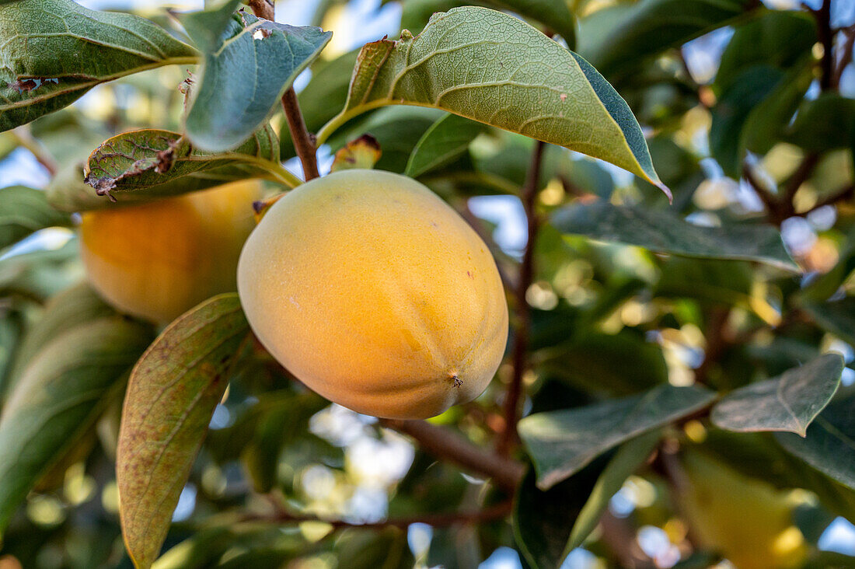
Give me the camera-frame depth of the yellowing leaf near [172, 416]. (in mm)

274 millimetres

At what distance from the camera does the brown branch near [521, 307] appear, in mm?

392 millimetres

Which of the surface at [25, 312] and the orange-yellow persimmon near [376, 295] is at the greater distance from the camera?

the surface at [25, 312]

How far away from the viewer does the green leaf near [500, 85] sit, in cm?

22.8 centimetres

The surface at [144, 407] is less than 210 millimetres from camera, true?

nope

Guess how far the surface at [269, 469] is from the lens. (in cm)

46.3 centimetres

